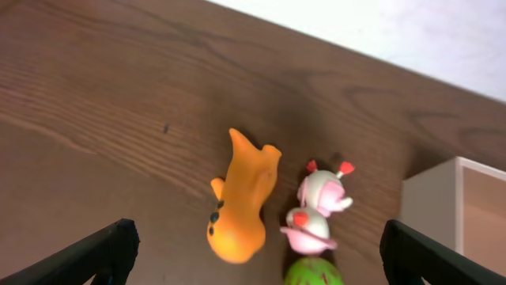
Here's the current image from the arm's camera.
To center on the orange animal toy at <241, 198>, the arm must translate left.
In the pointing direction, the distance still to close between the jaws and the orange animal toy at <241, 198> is 16.2 cm.
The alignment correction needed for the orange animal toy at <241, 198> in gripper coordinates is 1.5 cm left and 11.1 cm down.
